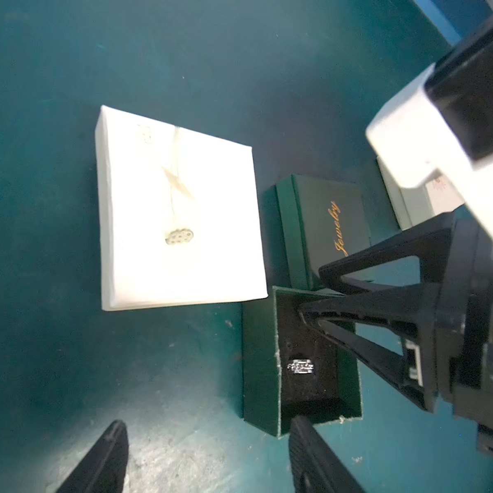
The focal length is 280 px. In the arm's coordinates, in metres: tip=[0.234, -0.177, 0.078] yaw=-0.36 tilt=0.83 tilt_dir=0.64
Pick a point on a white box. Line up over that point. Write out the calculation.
White box: at (179, 226)
Spot straight below the gripper: (149, 380)
Offset right in the picture ≈ 0.002 m
Offset up in the picture ≈ 0.072 m
Picture right, in the arm's axes = (cos(yaw), sin(yaw)) = (cos(-0.36), sin(-0.36)) = (0.936, -0.352)
Picture up, in the arm's axes = (-sin(yaw), cos(yaw)) = (0.352, 0.936)
Move = offset right × picture right + offset up × picture up = 0.002 × (0.936, -0.352) + 0.072 × (0.352, 0.936) = (0.027, 0.067) m
Goal = tip + move = (0.234, -0.177) + (0.027, 0.067) = (0.261, -0.110) m
Length of the move = √(0.027² + 0.067²) = 0.072 m
Lined up to begin with (within 0.02 m)? 0.072 ≥ 0.02, so no
